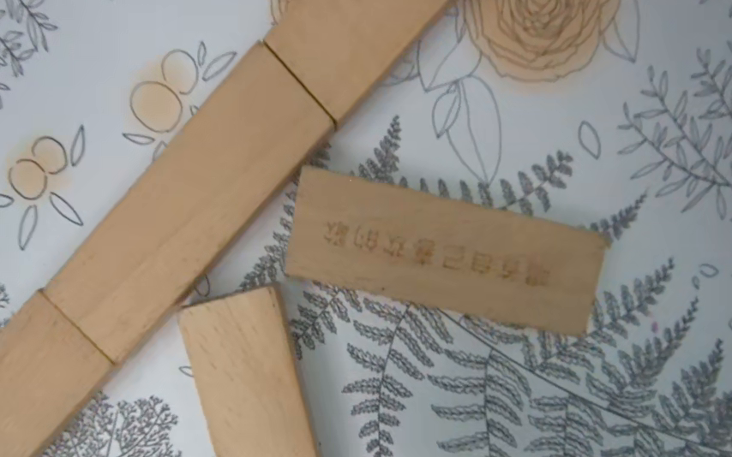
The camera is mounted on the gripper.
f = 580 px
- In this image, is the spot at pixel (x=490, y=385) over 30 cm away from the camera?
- No
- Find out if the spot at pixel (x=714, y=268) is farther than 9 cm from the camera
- Yes
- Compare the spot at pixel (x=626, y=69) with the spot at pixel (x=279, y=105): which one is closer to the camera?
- The spot at pixel (x=279, y=105)
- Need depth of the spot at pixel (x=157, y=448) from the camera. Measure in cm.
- Approximately 14.7 cm
